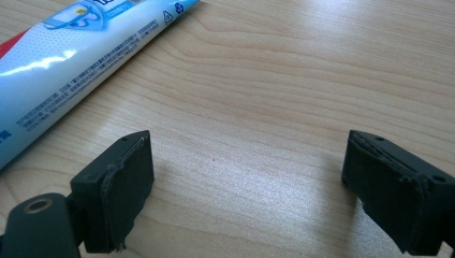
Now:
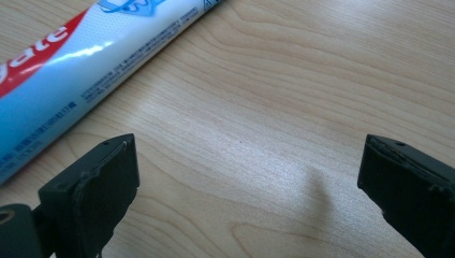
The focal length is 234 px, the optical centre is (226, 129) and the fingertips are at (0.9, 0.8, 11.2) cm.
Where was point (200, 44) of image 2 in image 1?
[164, 58]
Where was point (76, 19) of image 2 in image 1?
[14, 39]
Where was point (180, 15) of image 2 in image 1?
[138, 29]
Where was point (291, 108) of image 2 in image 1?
[268, 116]
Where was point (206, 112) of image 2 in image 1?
[172, 130]
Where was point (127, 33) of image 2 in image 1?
[74, 50]
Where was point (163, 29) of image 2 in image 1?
[119, 44]
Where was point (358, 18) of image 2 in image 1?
[329, 19]
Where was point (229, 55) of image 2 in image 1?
[195, 67]
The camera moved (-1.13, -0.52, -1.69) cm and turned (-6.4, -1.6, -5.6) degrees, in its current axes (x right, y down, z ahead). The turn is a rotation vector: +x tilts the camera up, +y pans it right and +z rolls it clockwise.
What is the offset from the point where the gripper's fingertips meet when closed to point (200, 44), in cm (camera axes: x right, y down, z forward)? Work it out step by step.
Match in image 1: (164, 58)
Lens distortion: small
With the camera's turn undone = (164, 58) rotated by (6.4, 1.6, 5.6) degrees = (177, 23)
Parallax in x = 177 - 200 = -23 px
Pixels from centre = 177 - 226 = -49 px
Depth = (focal length * move right - pixels from centre * move ahead) / parallax = (234 * (-1.13) - (-49) * (-1.69)) / (-23) = (-264.42 - 82.81) / (-23) = -347.23 / (-23) = 15.1 cm
Right of the camera = (x - centre x) * depth / focal length = (200 - 226) * 15.1 / 234 = -1.7 cm
Down from the camera = (y - centre y) * depth / focal length = (44 - 129) * 15.1 / 234 = -5.5 cm
From the fingertips = (right, down, depth) - fingertips = (-1.7, -5.5, 15.1) - (0.9, 0.8, 11.2) = (-2.6, -6.3, 3.9) cm
If I closed now, would that point be between the fingertips? no
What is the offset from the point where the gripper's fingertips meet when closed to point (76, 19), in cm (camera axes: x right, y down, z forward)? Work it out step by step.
Match in image 1: (14, 39)
Lens distortion: small
With the camera's turn undone = (14, 39) rotated by (6.4, 1.6, 5.6) degrees = (26, -11)
Parallax in x = 26 - 76 = -50 px
Pixels from centre = 26 - 226 = -200 px
Depth = (focal length * move right - pixels from centre * move ahead) / parallax = (234 * (-1.13) - (-200) * (-1.69)) / (-50) = (-264.42 - 338) / (-50) = -602.42 / (-50) = 12.0 cm
Right of the camera = (x - centre x) * depth / focal length = (76 - 226) * 12.0 / 234 = -7.7 cm
Down from the camera = (y - centre y) * depth / focal length = (19 - 129) * 12.0 / 234 = -5.6 cm
From the fingertips = (right, down, depth) - fingertips = (-7.7, -5.6, 12.0) - (0.9, 0.8, 11.2) = (-8.6, -6.4, 0.8) cm
If I closed now, would that point be between the fingertips? no
